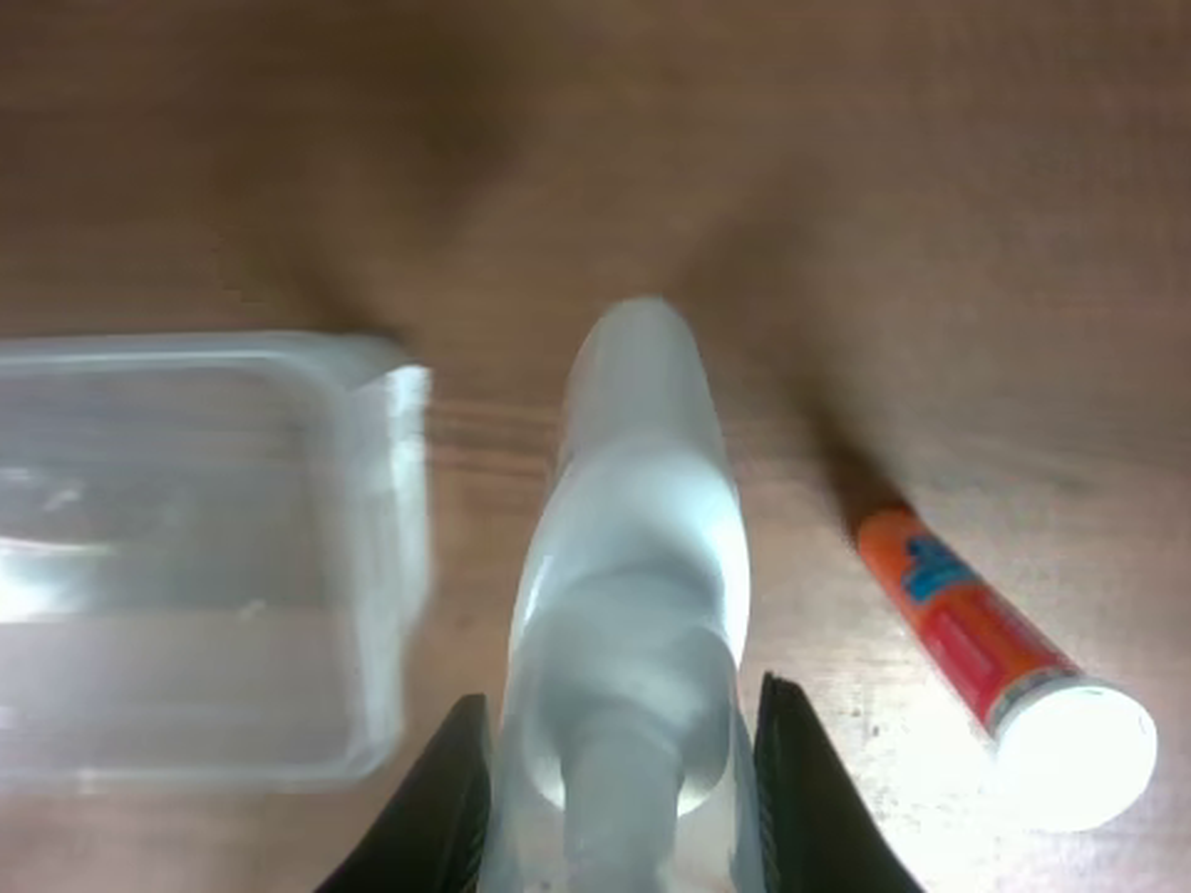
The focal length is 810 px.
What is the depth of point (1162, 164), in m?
0.269
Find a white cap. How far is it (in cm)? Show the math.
Position in the image: (1075, 733)
Edges: (1019, 809), (1131, 697)
Size in the image = √((1131 − 1019)² + (809 − 697)²) = 158 px
Physical size ≈ 3.4 cm
Distance = focal length × physical size / size in the image = 810 × 3.4 / 158 = 17.4 cm
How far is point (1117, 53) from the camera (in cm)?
26.2
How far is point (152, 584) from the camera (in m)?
0.333
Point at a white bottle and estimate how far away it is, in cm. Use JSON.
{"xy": [663, 752], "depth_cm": 7.7}
